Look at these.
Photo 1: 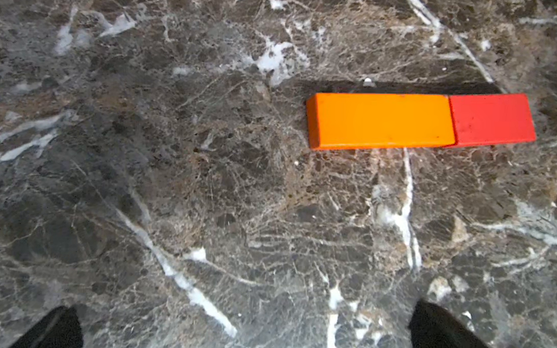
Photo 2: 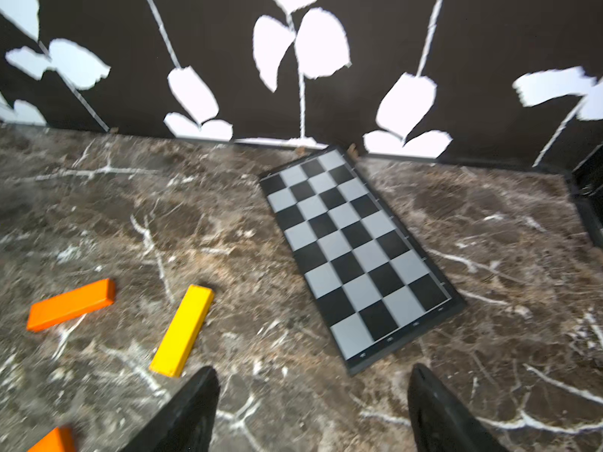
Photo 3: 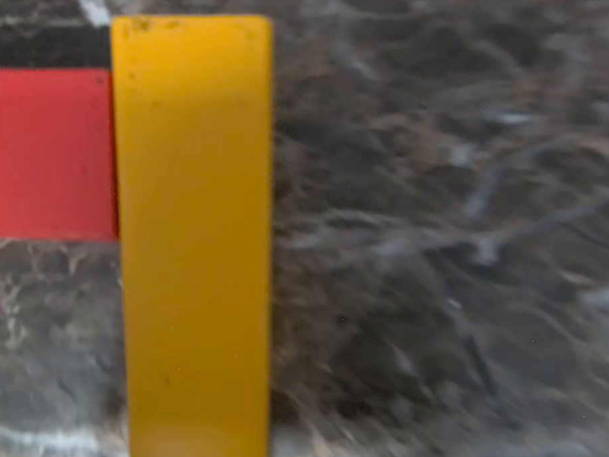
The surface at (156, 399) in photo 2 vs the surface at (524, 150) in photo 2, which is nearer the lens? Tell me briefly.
Looks like the surface at (156, 399) in photo 2.
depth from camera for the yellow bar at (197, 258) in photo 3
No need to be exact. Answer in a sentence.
The camera is 9 centimeters from the yellow bar at (197, 258) in photo 3.
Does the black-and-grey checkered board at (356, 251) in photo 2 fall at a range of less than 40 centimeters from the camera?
yes
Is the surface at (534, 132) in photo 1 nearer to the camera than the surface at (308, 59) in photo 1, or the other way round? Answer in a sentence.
That's the surface at (308, 59) in photo 1.
